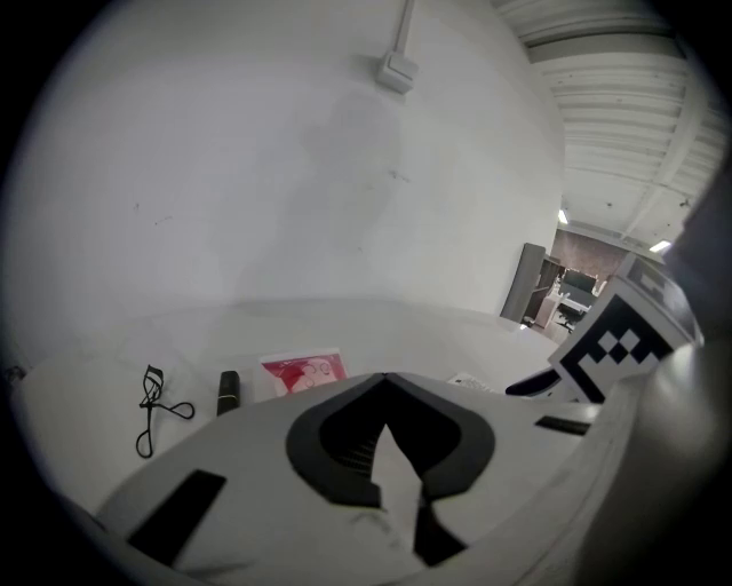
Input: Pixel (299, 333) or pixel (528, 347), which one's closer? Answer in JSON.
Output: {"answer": "pixel (299, 333)"}
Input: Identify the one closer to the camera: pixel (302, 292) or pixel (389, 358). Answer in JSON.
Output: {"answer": "pixel (389, 358)"}
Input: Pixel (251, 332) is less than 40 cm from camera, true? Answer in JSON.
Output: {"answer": true}
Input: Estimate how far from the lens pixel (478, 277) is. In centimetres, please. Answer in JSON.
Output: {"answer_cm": 64.7}
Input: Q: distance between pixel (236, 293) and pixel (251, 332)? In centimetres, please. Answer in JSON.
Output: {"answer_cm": 11.5}
